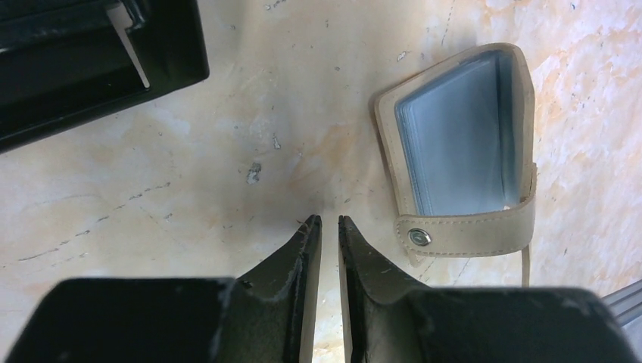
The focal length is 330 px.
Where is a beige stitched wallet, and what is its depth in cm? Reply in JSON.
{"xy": [456, 115], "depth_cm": 15.8}
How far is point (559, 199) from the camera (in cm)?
27.2
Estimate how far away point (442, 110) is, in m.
0.155
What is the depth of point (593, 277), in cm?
36.8
